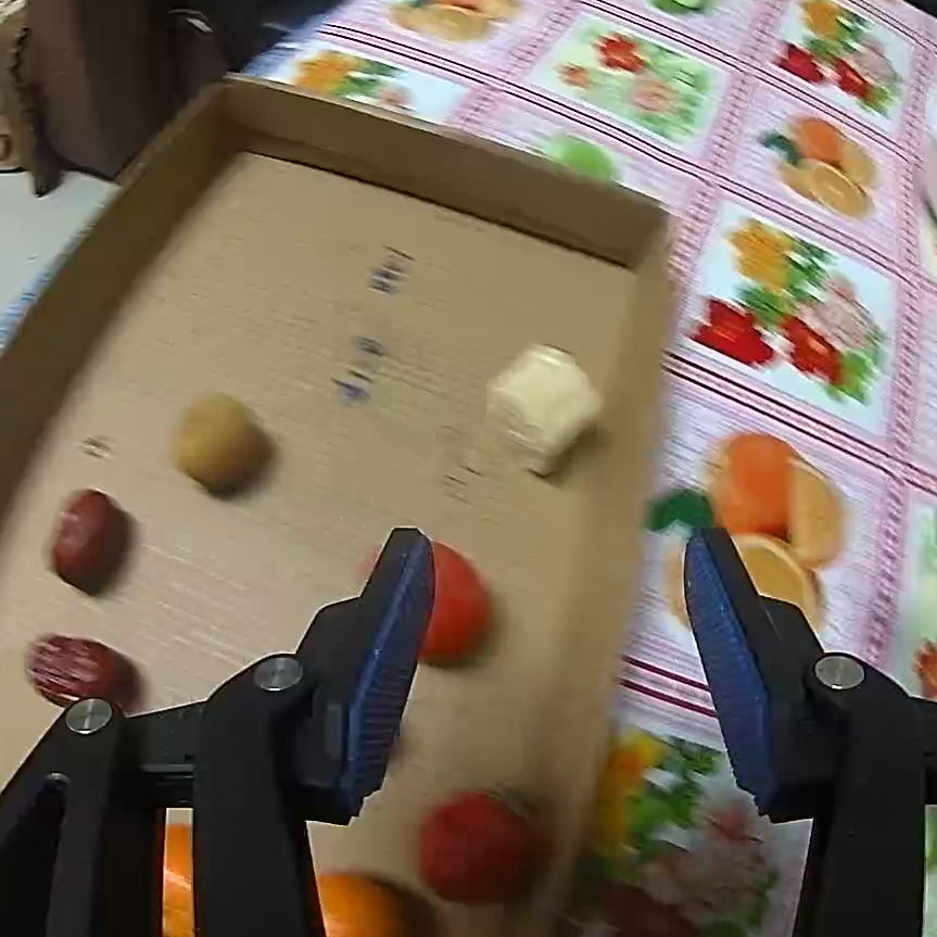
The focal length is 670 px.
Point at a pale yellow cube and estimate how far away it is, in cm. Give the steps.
Location: (544, 406)
Edge pixels: (509, 365), (578, 446)
Apparent span = sqrt((578 - 509)^2 + (446 - 365)^2) = 106 px
Actual span: about 3.5 cm
Depth = focal length * actual span / apparent span = 670 * 3.5 / 106 = 22.1 cm
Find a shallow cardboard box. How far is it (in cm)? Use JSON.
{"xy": [242, 127], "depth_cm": 26.5}
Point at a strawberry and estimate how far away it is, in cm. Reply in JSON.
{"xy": [476, 846], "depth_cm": 13.6}
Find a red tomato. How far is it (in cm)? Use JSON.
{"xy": [456, 604], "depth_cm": 17.3}
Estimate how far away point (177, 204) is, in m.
0.243
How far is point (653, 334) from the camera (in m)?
0.237
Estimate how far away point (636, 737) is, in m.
0.189
